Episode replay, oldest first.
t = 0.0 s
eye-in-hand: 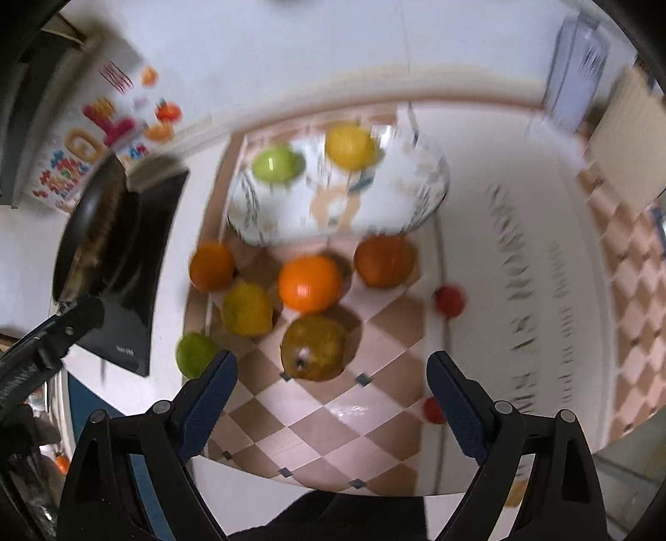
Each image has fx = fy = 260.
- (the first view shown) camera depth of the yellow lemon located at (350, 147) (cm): 25.3
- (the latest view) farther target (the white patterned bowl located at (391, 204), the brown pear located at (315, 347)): white patterned bowl
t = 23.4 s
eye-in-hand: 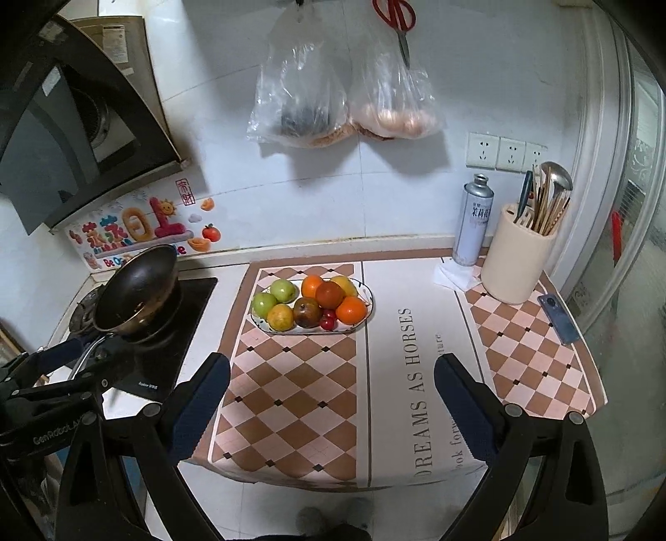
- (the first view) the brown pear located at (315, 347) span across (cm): 5.9
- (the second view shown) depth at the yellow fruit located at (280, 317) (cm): 51.0
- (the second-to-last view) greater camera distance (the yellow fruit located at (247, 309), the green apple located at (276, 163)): green apple
